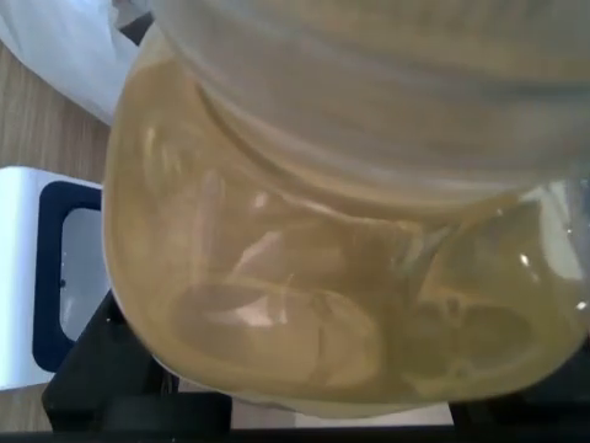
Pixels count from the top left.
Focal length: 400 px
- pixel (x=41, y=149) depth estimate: 237 millimeters
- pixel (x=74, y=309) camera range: 173 millimeters
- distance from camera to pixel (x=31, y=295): 156 millimeters
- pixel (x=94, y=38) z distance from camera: 186 millimeters
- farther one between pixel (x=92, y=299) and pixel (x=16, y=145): pixel (x=16, y=145)
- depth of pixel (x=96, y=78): 204 millimeters
